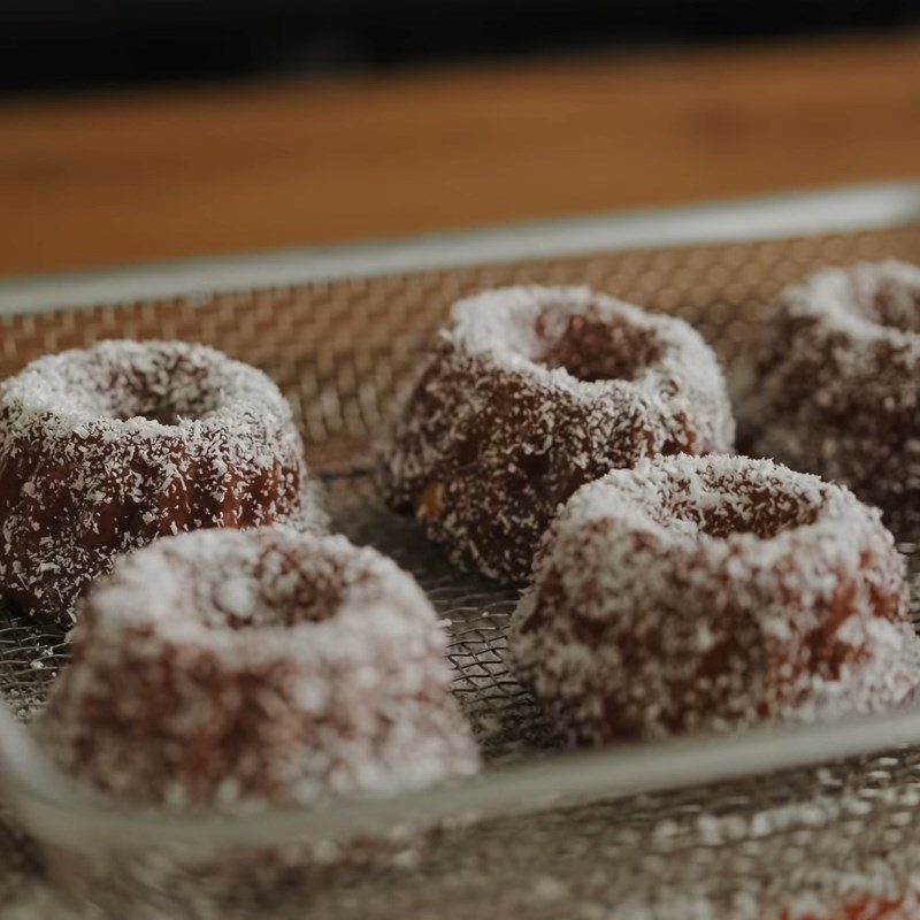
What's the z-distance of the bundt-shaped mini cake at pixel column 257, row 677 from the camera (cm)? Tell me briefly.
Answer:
Somewhere near 40.4 centimetres.
